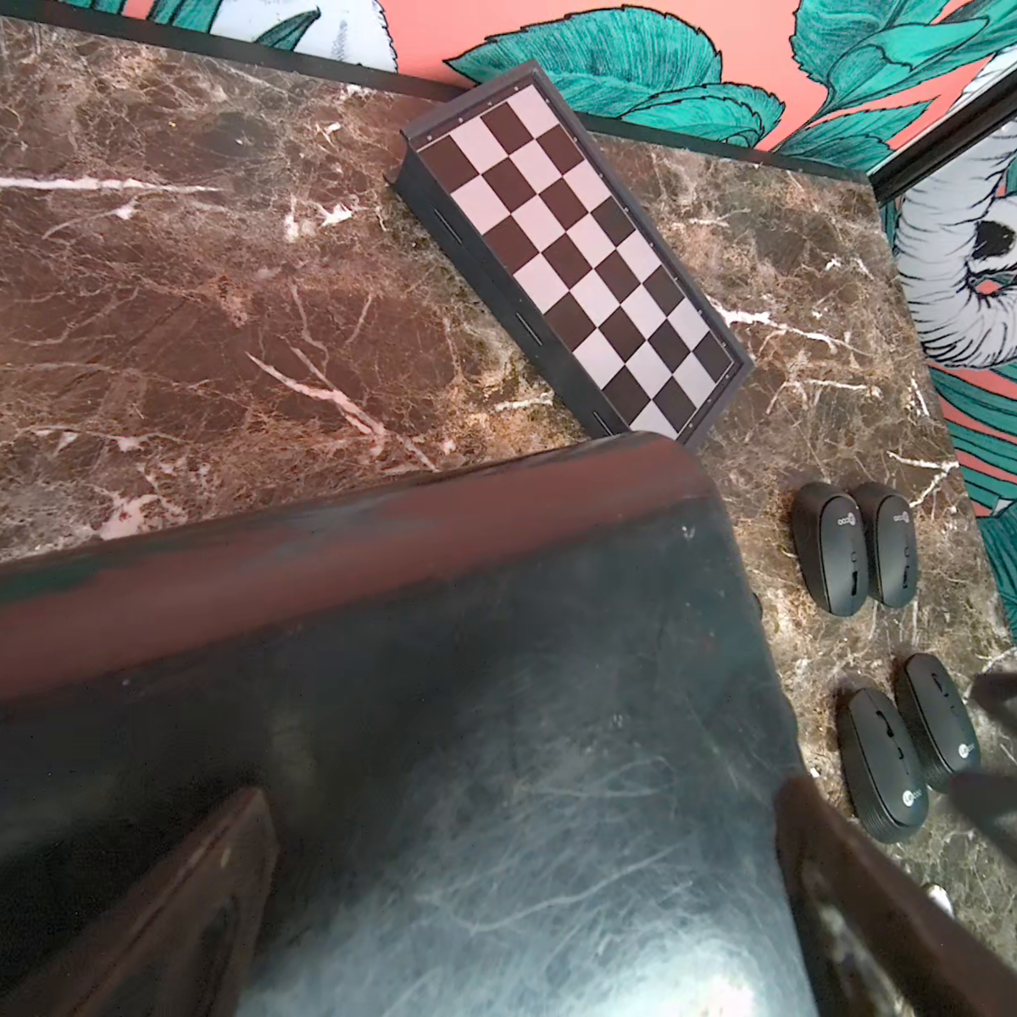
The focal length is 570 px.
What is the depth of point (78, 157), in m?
0.279
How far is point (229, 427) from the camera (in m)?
0.284
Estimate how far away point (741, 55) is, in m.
0.460
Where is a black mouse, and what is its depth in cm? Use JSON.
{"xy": [881, 764], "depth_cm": 39.4}
